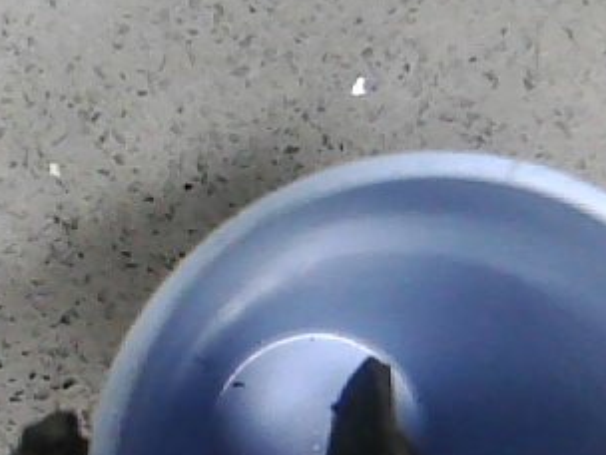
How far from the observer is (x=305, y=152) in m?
0.221

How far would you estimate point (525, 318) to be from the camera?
0.142 m

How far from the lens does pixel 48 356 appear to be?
0.207m

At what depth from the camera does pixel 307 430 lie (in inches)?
7.30

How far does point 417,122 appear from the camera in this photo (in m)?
0.225

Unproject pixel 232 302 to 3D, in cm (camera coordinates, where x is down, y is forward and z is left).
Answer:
(1.0, 13.5, 1.0)

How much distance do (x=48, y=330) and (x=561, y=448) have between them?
112 mm

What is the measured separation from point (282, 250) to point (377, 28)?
11.1 centimetres

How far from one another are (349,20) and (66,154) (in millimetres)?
71

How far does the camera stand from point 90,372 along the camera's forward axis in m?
0.207

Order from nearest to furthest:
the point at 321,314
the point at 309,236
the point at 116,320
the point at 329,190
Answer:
1. the point at 329,190
2. the point at 309,236
3. the point at 321,314
4. the point at 116,320

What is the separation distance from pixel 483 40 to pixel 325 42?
0.118 ft

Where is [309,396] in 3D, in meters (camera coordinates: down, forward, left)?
(0.032, 0.186, -0.001)

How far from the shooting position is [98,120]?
21.8 cm

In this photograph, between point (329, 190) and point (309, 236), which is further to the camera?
point (309, 236)

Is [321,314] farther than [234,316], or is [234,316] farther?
[321,314]

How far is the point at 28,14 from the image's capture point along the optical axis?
8.70 inches

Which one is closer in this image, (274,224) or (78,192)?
(274,224)

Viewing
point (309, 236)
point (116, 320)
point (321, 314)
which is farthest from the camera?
point (116, 320)

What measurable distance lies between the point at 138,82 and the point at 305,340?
0.074 m

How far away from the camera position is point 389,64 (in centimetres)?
22.7

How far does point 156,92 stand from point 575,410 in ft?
0.395

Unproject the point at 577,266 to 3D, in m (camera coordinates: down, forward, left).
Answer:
(0.005, 0.124, -0.034)
